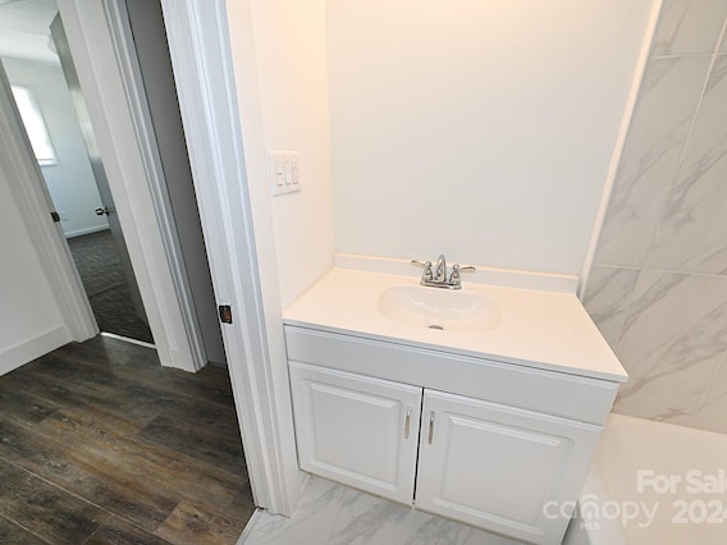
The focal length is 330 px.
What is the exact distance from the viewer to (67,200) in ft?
15.8

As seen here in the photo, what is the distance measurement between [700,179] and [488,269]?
69cm

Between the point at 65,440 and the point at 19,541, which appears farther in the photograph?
the point at 65,440

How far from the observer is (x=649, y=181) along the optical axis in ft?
3.53

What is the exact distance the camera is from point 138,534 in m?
1.20

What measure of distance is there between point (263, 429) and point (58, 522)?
3.06ft

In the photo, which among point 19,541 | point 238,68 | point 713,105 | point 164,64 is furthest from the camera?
point 164,64

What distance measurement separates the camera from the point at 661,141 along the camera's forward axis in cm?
103

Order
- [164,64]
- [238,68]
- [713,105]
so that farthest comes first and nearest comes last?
[164,64]
[713,105]
[238,68]

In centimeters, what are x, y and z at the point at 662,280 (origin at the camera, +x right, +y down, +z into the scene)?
(106, 3, 117)

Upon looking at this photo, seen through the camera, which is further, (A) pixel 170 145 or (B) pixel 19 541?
(A) pixel 170 145

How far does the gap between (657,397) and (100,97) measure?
2.77m

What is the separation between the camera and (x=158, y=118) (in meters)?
1.60

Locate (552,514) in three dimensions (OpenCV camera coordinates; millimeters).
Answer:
(607, 782, 1054)

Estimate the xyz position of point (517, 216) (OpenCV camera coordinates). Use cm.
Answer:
(59, -21, 126)

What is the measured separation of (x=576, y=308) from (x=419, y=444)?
2.41ft

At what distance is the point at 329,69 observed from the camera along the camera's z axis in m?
1.28

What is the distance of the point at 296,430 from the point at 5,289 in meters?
2.15

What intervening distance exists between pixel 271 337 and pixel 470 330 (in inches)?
28.4

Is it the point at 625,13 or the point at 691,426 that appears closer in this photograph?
the point at 625,13

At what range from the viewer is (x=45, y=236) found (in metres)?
2.08

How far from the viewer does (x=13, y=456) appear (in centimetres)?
149

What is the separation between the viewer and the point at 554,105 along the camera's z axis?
43.7 inches
